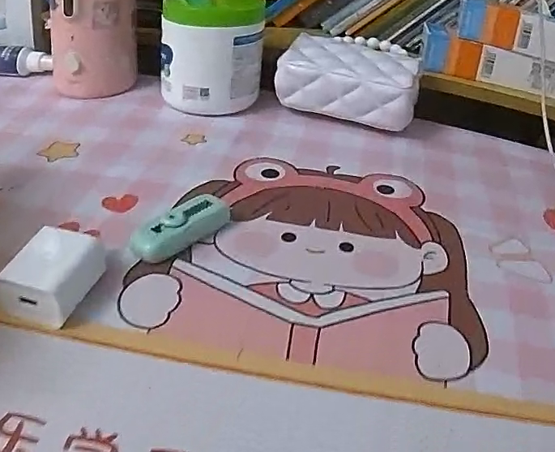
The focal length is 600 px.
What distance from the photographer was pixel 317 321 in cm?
32.8

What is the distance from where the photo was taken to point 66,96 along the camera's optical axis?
22.27 inches

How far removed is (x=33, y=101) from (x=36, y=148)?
103 millimetres

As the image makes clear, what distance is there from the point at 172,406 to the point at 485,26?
0.473 metres

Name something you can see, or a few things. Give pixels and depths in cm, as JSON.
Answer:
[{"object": "white quilted pouch", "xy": [350, 83], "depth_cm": 51.3}, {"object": "white charger cube", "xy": [50, 276], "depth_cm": 30.0}, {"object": "mint green correction-tape dispenser", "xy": [180, 230], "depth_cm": 36.3}, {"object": "green lid", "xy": [213, 11], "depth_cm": 48.6}, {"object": "pink cylinder appliance", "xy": [92, 15], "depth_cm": 52.0}]

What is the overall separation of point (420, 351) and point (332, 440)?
0.080 m

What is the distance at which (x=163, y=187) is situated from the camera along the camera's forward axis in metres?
0.432

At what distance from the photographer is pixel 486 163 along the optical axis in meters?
0.515

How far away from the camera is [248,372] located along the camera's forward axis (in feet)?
0.960

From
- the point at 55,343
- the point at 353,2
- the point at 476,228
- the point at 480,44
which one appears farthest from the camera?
the point at 353,2

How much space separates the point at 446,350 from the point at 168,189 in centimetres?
22.5

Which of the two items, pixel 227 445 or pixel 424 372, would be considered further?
pixel 424 372

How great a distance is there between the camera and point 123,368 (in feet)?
0.943

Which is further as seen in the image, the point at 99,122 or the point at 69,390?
the point at 99,122

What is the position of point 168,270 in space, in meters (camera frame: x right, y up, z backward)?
(-0.064, -0.026, -0.354)

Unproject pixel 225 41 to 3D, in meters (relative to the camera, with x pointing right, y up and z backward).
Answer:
(-0.044, 0.158, -0.500)

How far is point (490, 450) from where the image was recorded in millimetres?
261

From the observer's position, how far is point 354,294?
13.74 inches
